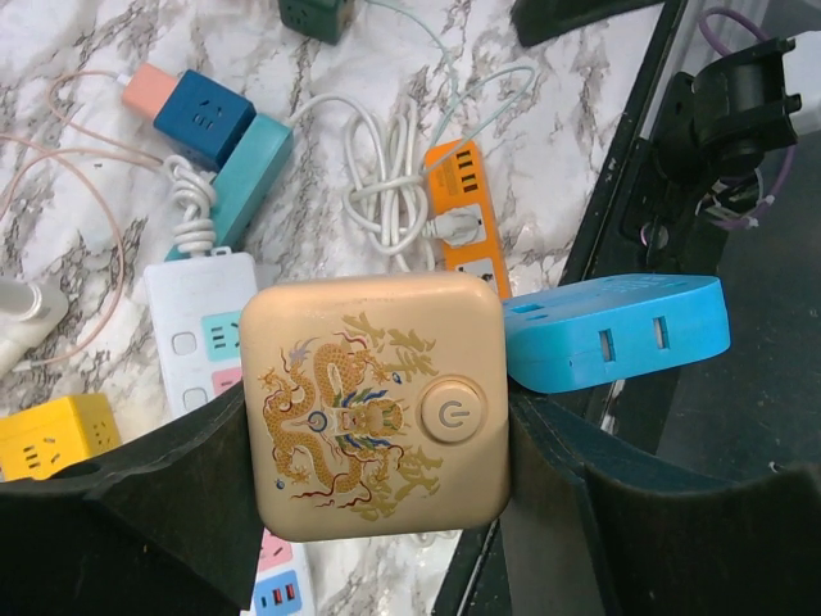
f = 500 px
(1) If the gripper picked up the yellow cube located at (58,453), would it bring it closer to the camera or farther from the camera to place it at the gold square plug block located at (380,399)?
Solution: closer
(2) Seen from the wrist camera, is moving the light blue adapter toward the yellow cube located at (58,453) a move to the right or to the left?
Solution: left
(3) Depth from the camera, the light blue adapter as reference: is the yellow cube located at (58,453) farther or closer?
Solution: farther
